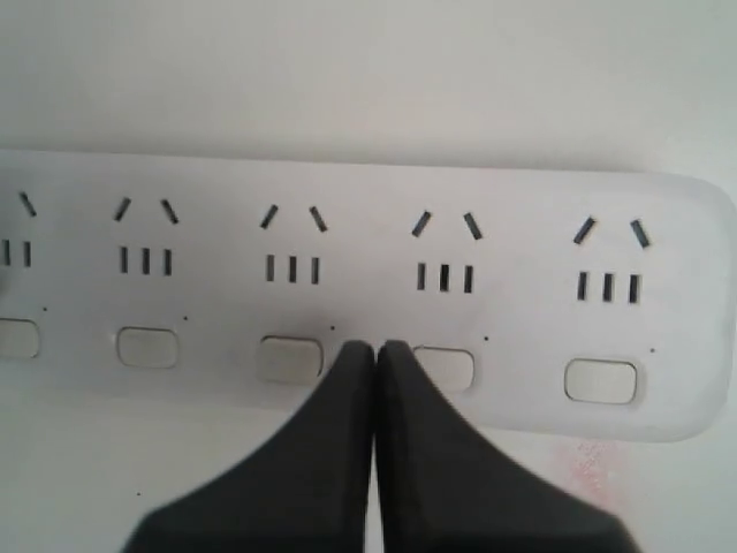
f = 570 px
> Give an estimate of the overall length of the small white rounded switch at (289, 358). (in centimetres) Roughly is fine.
2
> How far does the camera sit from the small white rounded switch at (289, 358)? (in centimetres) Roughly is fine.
16
